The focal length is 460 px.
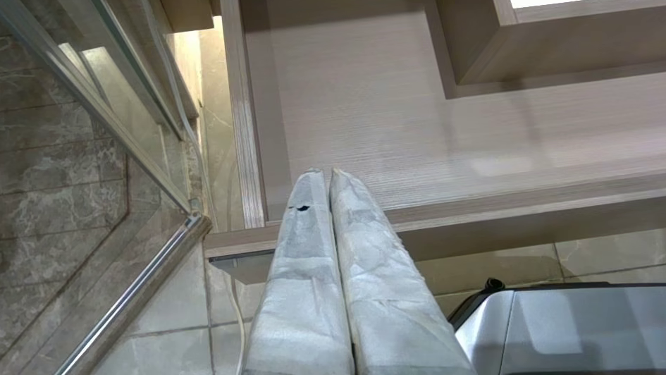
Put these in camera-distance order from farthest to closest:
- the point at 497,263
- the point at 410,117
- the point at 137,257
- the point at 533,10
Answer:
the point at 497,263 → the point at 137,257 → the point at 410,117 → the point at 533,10

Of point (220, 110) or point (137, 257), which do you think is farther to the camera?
point (220, 110)

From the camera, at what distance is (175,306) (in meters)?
0.661

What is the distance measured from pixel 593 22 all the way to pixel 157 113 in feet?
1.659

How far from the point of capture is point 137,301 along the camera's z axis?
0.630m

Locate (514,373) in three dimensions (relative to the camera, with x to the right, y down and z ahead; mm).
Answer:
(190, 199, 498)

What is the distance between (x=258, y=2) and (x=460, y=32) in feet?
0.801

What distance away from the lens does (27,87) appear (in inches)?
28.41

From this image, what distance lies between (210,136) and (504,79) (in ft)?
1.503

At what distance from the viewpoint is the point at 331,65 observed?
1.821 feet

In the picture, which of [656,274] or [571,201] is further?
[656,274]

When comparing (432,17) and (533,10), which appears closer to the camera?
(533,10)

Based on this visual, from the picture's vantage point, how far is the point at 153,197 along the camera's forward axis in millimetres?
688

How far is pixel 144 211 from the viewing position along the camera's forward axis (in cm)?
67.7

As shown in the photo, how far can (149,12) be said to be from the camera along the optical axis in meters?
0.497

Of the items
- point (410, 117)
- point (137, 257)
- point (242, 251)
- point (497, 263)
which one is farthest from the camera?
point (497, 263)

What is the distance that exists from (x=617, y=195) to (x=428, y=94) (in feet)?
0.866

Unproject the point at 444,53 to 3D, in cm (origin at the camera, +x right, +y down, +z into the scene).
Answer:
(13.1, -16.3, 57.8)

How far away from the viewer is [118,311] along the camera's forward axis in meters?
0.619

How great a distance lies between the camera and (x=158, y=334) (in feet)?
2.113

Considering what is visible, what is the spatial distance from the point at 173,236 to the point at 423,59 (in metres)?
0.427

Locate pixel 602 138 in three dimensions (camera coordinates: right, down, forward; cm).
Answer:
(32.4, -5.9, 59.2)

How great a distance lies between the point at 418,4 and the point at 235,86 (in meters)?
0.307
